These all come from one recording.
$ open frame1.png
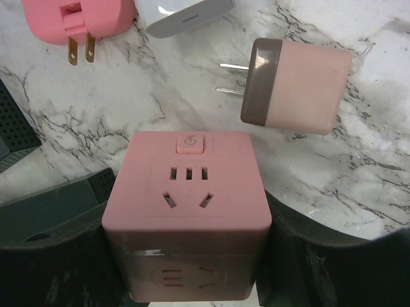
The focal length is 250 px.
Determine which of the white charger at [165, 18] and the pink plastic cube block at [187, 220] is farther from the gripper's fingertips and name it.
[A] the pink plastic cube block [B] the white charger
[B] the white charger
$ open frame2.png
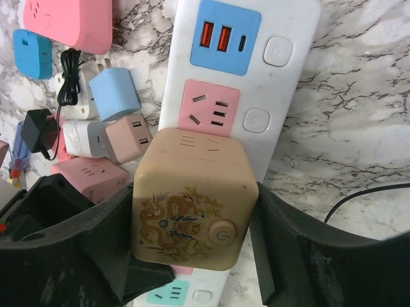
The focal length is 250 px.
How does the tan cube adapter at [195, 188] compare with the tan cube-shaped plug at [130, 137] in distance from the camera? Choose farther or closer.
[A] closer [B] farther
[A] closer
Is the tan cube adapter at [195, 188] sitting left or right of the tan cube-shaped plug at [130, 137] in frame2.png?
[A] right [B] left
[A] right
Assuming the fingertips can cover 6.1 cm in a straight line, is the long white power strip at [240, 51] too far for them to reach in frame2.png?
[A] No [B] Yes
[B] Yes
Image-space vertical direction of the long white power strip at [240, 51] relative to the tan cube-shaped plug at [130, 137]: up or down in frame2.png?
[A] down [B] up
[B] up
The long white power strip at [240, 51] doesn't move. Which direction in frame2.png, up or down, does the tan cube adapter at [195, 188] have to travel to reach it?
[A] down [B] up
[B] up
